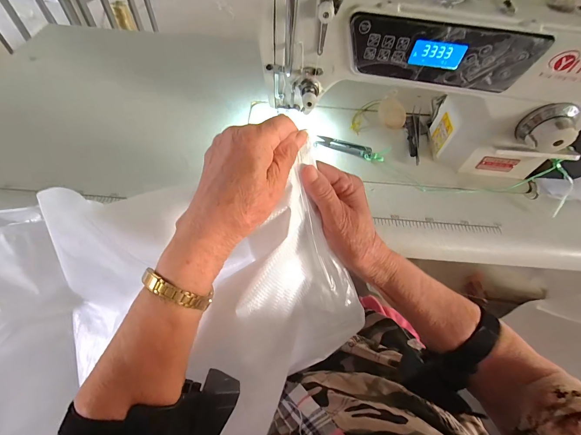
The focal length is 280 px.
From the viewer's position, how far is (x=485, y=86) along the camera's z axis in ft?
1.068

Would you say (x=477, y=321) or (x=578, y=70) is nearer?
(x=477, y=321)

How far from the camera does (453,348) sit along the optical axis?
0.272 metres

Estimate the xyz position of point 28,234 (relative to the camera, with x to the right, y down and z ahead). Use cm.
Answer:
(-35.1, 2.2, 37.9)

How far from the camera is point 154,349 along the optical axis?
19.0 cm

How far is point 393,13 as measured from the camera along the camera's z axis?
0.938 feet

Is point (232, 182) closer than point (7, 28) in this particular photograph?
Yes

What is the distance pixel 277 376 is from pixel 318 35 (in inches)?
15.03

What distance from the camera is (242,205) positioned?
200mm

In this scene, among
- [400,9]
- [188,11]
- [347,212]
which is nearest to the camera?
[347,212]

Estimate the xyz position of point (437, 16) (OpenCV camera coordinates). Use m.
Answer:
(0.150, -0.206, 0.290)

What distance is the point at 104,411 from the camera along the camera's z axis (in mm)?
178

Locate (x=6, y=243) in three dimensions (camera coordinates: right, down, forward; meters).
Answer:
(-0.382, 0.035, 0.381)

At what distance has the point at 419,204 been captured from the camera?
0.414 m

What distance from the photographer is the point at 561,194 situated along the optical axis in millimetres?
408

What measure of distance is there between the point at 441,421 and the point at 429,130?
42.6 centimetres

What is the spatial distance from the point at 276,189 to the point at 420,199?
286 mm

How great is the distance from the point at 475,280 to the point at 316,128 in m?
0.847

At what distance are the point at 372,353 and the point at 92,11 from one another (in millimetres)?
1795

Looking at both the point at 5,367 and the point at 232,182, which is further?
the point at 5,367

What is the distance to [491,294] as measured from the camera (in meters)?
0.962

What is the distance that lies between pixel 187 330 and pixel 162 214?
0.117m

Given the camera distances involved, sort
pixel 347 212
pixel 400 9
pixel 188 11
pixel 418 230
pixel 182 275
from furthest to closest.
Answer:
pixel 188 11
pixel 418 230
pixel 400 9
pixel 347 212
pixel 182 275
